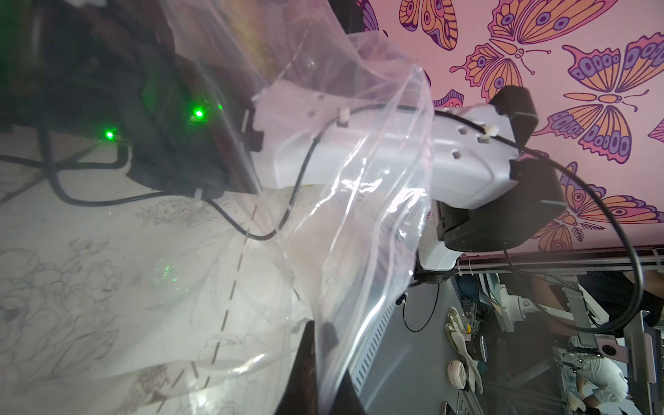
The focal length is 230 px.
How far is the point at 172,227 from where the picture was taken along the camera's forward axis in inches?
10.44

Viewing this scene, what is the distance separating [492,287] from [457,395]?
0.391 m

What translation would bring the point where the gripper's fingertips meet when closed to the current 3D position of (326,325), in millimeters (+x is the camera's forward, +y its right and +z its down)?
(-8, 2, -7)

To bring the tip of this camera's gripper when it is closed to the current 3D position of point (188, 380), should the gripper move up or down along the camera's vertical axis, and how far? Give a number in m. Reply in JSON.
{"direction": "down", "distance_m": 0.126}

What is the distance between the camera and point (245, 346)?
0.294 m

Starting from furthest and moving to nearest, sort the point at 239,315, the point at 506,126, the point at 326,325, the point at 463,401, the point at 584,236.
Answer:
the point at 463,401, the point at 584,236, the point at 239,315, the point at 506,126, the point at 326,325

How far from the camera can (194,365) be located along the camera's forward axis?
9.95 inches

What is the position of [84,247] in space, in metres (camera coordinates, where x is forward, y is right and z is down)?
(0.213, -0.216, 0.038)

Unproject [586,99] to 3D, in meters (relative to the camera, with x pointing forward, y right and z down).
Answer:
(0.478, 0.548, -0.199)

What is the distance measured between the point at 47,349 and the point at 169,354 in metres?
0.091

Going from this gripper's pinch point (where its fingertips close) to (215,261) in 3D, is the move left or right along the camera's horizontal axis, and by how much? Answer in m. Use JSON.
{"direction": "left", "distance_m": 0.131}

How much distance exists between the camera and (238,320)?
29.5 cm

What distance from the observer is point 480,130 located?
0.167 metres

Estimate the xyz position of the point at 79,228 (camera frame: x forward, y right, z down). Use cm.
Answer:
(21.3, -22.1, 2.2)

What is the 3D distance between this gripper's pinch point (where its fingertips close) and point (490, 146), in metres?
0.164

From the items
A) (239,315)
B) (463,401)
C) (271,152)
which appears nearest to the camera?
(271,152)

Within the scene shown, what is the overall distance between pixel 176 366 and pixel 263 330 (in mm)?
103

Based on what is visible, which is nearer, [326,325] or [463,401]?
[326,325]

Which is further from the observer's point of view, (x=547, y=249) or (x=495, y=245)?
(x=547, y=249)

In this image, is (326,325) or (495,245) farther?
(495,245)

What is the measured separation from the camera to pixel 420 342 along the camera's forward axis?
1.950 ft

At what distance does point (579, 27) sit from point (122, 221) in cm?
79.7

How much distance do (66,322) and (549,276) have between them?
3.106ft

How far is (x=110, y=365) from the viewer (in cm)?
20.9

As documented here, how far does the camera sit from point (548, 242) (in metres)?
0.621

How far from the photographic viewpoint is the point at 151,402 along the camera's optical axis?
0.732 feet

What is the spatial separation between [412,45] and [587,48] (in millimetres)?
335
